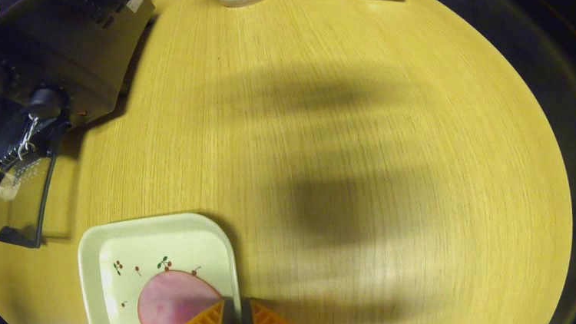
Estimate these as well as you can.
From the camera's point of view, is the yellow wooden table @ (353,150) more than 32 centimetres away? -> No
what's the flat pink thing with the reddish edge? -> it looks like a slice of ham or similar meat, maybe a toy one.
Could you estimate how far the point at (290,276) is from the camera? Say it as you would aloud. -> Fourteen centimetres
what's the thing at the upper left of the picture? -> a dark boxy appliance
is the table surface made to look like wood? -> yes, it has a light yellowish wood grain.
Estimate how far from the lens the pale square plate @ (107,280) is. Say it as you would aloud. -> Fifteen centimetres
